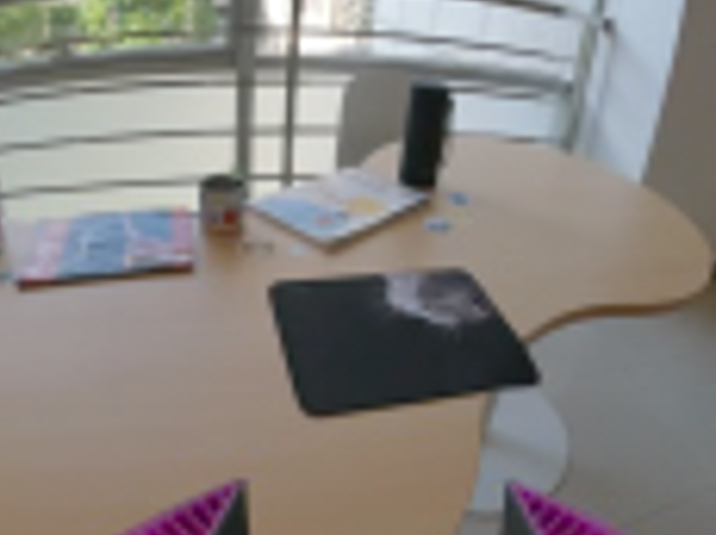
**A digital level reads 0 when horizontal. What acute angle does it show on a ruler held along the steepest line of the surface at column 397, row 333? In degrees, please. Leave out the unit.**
0

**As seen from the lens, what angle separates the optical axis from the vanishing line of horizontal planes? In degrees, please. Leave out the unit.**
31

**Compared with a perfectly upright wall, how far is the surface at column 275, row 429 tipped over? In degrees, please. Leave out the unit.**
90

